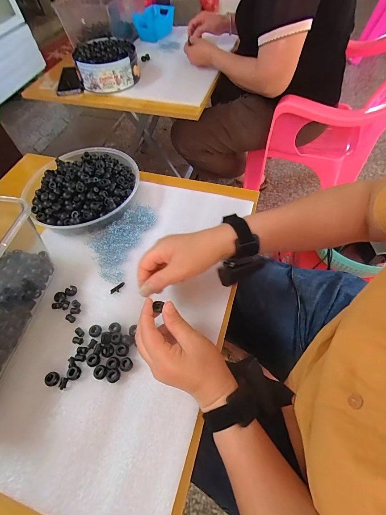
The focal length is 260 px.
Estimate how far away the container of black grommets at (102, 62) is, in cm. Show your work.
Edges: (74, 64), (138, 65)
True size ≈ 19.3 cm
Size in pixels = √((138 - 74)² + (65 - 64)²) = 64 px
Distance = focal length × true size / size in pixels = 260 × 19.3 / 64 = 78.4 cm
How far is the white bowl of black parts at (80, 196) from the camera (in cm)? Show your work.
Edges: (23, 190), (137, 190)
True size ≈ 23.0 cm
Size in pixels = 137 - 23 = 114 px
Distance = focal length × true size / size in pixels = 260 × 23.0 / 114 = 52.5 cm
